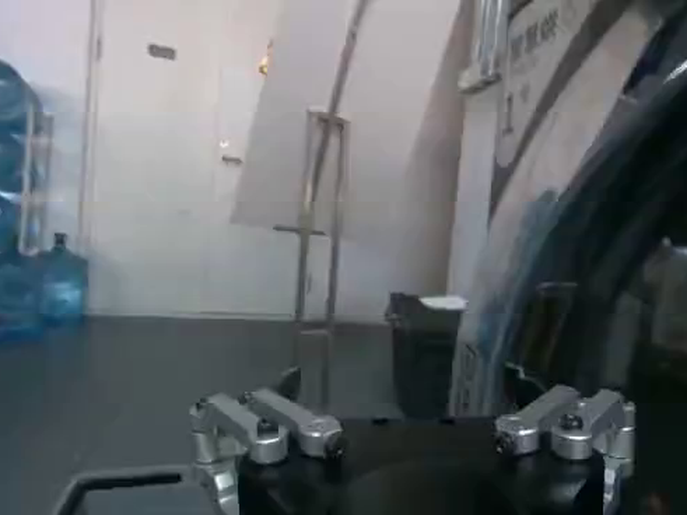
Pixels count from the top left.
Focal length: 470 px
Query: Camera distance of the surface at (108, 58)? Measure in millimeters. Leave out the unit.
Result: 3013
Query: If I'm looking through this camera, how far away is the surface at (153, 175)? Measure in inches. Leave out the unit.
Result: 122.5
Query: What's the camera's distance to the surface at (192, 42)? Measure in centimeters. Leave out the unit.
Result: 313.5
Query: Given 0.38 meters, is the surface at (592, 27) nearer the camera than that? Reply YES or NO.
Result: YES
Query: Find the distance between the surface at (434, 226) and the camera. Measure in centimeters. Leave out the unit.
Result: 340.5
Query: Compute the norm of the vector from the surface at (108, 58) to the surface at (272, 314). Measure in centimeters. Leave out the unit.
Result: 192.3
